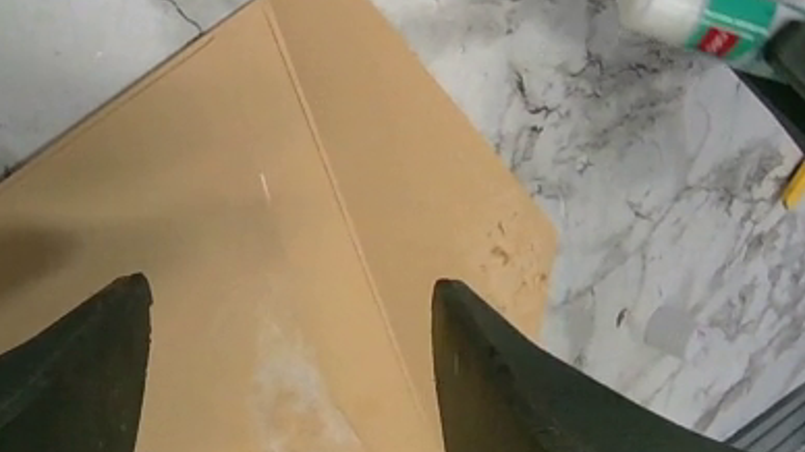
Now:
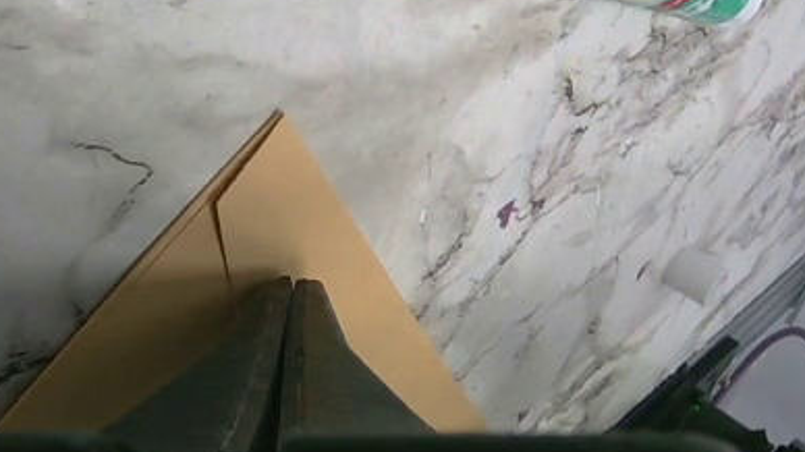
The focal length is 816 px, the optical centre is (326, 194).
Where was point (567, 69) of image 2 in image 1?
[516, 64]
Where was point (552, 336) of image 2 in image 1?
hidden
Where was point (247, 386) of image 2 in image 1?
on the gripper
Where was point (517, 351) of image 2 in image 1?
hidden
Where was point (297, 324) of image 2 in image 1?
on the gripper
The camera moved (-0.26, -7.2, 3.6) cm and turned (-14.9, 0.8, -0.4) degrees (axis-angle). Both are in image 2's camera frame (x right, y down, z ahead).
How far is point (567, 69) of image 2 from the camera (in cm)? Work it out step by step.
Same point in image 1: (516, 64)
Lens distortion: small
With the camera's turn undone = (516, 64) rotated by (14.9, -0.8, 0.4) degrees = (520, -166)
Disparity in y = -166 − 69 = -235 px
Pixels from centre = -166 − 194 = -360 px
Depth = (focal length × move down − pixels from centre × move ahead) / disparity = (816 × (-7.2) − (-360) × 3.6) / (-235) = (-5875.2 − (-1296)) / (-235) = -4579.2 / (-235) = 19.5 cm
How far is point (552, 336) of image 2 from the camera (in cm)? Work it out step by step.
Same point in image 1: hidden, so can't triangulate
Estimated depth ≈ 29.2 cm
